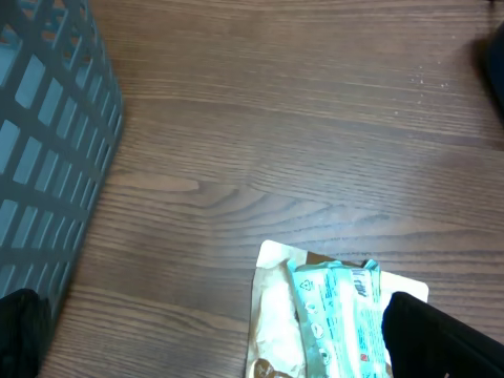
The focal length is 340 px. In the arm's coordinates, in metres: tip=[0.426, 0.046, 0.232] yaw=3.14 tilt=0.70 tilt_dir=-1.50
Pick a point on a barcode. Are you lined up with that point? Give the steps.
Barcode: pixel (358, 273)
Where the gripper would land if it went straight down: (221, 285)
Gap right in the image ≈ 0.119 m
Gap up in the image ≈ 0.012 m
Image right, in the arm's axes = (cos(yaw), sin(yaw)) = (cos(3.14), sin(3.14)) = (-1.000, 0.002)
Image up, in the arm's axes = (-sin(yaw), cos(yaw)) = (-0.002, -1.000)
Move = gap right × image right + gap up × image up = 0.119 × (-1.000, 0.002) + 0.012 × (-0.002, -1.000) = (-0.119, -0.012) m
Target = tip + move = (0.426, 0.046) + (-0.119, -0.012) = (0.307, 0.034) m
Length of the move = √((-0.119)² + (-0.012)²) = 0.120 m
Lined up (within 0.02 m)? 0.120 ≥ 0.02, so no
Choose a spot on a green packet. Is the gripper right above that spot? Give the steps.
Green packet: pixel (337, 289)
Where the gripper would land if it went straight down: (221, 285)
Gap right in the image ≈ 0.098 m
Gap up in the image ≈ -0.001 m
Image right, in the arm's axes = (cos(yaw), sin(yaw)) = (cos(3.14), sin(3.14)) = (-1.000, 0.002)
Image up, in the arm's axes = (-sin(yaw), cos(yaw)) = (-0.002, -1.000)
Move = gap right × image right + gap up × image up = 0.098 × (-1.000, 0.002) + (-0.001) × (-0.002, -1.000) = (-0.098, 0.001) m
Target = tip + move = (0.426, 0.046) + (-0.098, 0.001) = (0.328, 0.047) m
Length of the move = √((-0.098)² + 0.001²) = 0.098 m
Lined up (within 0.02 m)? 0.098 ≥ 0.02, so no
